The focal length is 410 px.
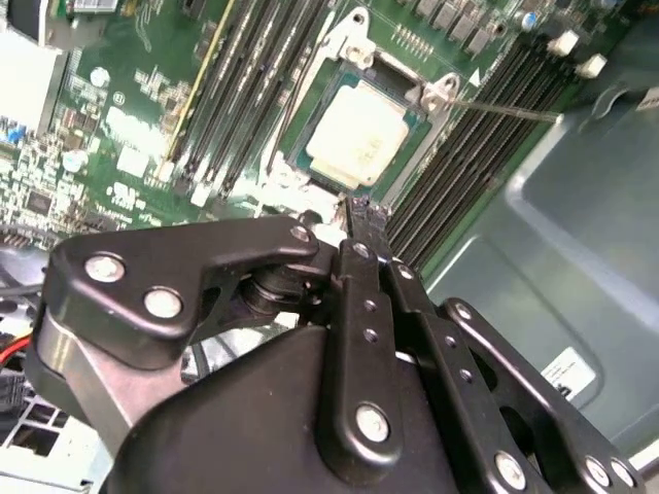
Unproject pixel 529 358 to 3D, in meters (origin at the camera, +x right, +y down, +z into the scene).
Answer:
(0.087, 0.050, 0.175)

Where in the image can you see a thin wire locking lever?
(505, 108)

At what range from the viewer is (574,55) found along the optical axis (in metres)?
0.186

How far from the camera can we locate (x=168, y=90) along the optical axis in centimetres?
19.5

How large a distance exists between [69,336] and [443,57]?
0.196 m

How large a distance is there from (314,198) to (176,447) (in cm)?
17.8

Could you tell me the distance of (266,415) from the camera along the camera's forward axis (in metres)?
0.064

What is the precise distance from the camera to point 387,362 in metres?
0.080

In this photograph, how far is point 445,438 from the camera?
7.7cm

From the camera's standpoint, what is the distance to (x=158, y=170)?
195 mm

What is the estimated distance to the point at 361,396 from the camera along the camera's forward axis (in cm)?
6.8

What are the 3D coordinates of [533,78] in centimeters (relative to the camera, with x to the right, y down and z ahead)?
(10.5, -8.4, 20.5)

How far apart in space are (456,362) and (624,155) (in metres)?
0.152

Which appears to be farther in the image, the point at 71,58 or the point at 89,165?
the point at 89,165

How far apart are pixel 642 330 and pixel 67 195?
0.266 m

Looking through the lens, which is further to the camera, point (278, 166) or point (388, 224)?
point (388, 224)

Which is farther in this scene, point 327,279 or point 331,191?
point 331,191

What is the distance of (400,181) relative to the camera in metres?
0.227
